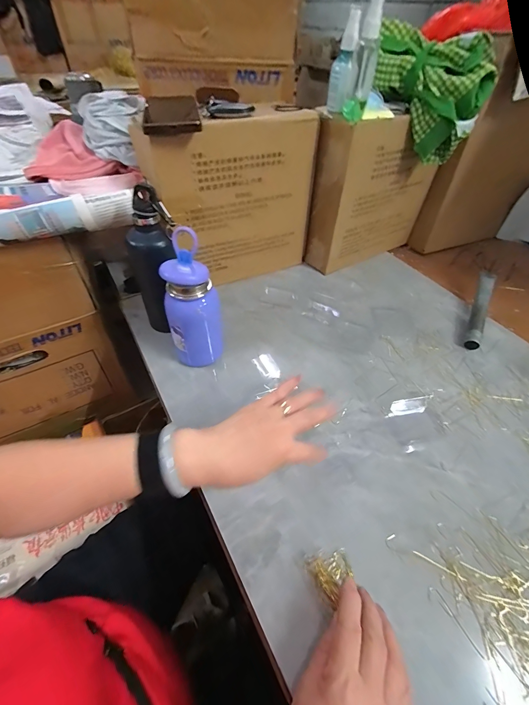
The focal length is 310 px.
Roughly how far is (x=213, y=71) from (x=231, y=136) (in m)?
0.271

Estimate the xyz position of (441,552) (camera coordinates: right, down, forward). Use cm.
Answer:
(18.9, 21.4, 33.6)

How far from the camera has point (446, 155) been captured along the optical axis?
569 millimetres

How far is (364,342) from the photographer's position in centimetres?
54.8

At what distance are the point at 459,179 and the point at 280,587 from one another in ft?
2.696

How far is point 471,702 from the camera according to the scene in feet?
0.868

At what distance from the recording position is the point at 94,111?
1.750ft

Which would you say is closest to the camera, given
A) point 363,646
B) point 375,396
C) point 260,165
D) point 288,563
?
point 363,646

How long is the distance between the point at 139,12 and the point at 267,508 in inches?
34.30

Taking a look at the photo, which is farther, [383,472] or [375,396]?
[375,396]

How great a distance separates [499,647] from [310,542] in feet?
0.605

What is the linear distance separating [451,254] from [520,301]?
19.8 cm

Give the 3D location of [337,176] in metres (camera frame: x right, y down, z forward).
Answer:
(0.128, -0.310, 0.554)

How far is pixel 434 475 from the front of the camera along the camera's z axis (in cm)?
39.1

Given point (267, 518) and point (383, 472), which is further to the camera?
point (383, 472)

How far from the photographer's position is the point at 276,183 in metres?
0.558

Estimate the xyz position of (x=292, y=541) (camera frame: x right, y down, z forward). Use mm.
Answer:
(30, 203, 337)

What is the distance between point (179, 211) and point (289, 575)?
522 mm

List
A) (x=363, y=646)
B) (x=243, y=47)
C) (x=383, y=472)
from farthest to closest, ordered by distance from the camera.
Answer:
(x=243, y=47)
(x=383, y=472)
(x=363, y=646)

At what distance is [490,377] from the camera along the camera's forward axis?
0.507m

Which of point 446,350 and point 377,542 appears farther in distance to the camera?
point 446,350

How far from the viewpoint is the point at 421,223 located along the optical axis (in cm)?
75.3

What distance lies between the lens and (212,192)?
518mm
